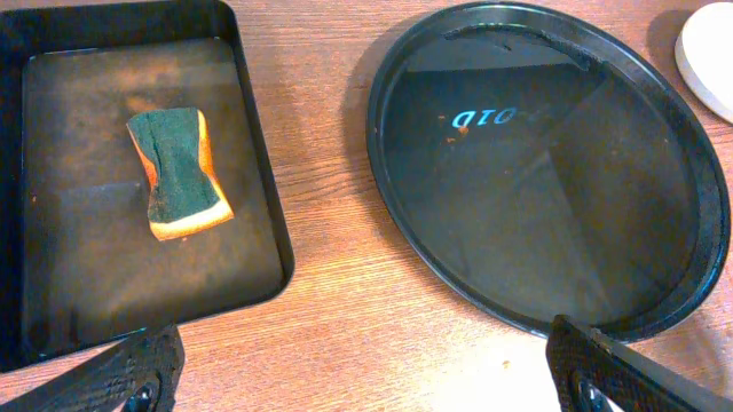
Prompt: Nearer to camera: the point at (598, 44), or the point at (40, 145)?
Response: point at (40, 145)

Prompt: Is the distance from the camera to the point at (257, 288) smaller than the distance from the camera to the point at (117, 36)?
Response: yep

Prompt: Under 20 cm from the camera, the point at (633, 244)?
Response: nope

